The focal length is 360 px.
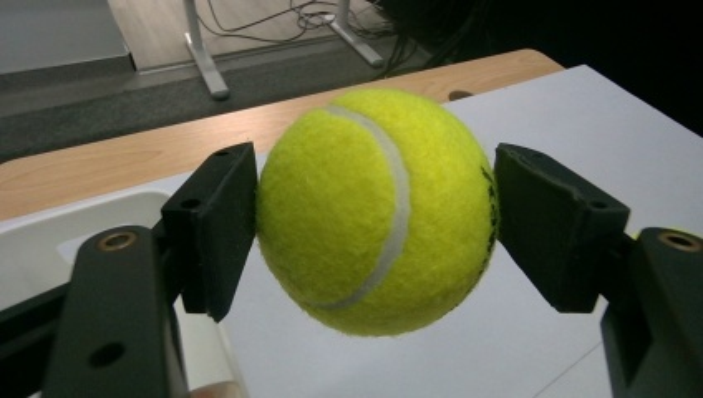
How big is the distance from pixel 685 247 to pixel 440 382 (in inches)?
8.42

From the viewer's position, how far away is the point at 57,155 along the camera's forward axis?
363 mm

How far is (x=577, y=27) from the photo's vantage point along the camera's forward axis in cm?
115.0

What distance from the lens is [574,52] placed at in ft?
3.857

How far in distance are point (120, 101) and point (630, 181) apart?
1.629m

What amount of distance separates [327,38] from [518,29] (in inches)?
39.69

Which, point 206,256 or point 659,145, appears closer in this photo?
point 206,256

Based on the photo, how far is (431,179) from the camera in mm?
82

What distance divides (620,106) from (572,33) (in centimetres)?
83.5

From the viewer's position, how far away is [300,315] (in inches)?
10.45

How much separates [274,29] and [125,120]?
985mm

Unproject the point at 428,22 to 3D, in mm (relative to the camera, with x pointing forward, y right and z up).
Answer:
(1862, 411, 918)

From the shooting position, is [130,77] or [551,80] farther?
[130,77]

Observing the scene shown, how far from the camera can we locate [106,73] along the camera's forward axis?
149.5 centimetres

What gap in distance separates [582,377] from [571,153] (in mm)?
275

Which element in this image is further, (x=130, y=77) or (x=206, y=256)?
(x=130, y=77)

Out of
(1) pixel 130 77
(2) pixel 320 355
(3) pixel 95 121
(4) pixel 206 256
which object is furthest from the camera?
(1) pixel 130 77

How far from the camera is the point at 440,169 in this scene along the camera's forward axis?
83 millimetres

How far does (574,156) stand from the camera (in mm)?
434

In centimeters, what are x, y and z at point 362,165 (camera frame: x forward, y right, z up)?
(8.2, 0.3, 0.8)

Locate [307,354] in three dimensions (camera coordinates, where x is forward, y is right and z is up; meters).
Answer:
(0.248, -0.029, -0.108)

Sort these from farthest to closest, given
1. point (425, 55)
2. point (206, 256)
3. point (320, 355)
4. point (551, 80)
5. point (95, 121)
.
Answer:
1. point (425, 55)
2. point (95, 121)
3. point (551, 80)
4. point (320, 355)
5. point (206, 256)

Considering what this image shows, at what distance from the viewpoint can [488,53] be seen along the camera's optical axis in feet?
5.034
